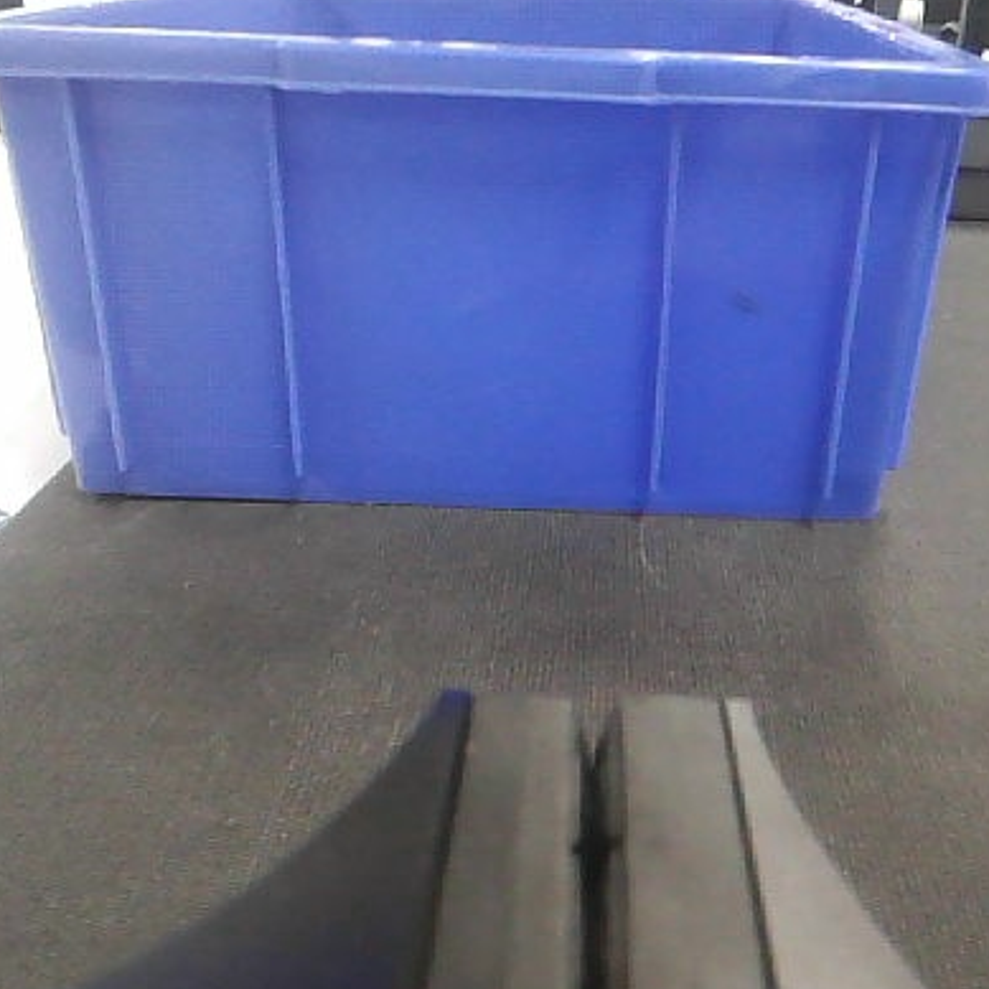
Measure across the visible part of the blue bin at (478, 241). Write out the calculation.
True size ≈ 32.2 cm
Endpoints: (22, 226), (939, 257)
Size in pixels = √((939 - 22)² + (257 - 226)²) = 918 px
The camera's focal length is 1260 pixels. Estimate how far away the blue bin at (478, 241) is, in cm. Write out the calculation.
Distance = focal length · true size / size in pixels = 1260 · 32.2 / 918 = 44.2 cm
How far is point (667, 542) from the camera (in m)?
0.468
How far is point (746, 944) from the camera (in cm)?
8.9
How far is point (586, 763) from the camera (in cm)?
10.8
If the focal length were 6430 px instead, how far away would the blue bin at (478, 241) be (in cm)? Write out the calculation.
Distance = focal length · true size / size in pixels = 6430 · 32.2 / 918 = 225.5 cm
